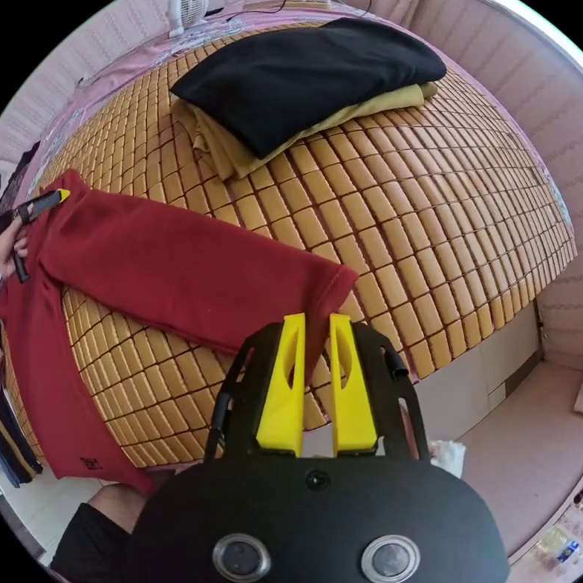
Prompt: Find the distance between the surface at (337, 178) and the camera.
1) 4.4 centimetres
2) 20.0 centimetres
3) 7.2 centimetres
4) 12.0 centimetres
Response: 2) 20.0 centimetres

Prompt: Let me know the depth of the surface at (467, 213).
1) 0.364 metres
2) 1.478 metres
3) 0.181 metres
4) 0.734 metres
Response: 3) 0.181 metres

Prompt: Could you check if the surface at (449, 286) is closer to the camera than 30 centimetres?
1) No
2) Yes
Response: 2) Yes

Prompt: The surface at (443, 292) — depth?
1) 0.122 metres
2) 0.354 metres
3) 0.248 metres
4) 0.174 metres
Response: 4) 0.174 metres

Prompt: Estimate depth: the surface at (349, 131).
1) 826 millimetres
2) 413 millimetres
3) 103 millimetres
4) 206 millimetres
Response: 4) 206 millimetres

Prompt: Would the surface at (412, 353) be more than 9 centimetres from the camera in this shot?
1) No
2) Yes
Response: 2) Yes

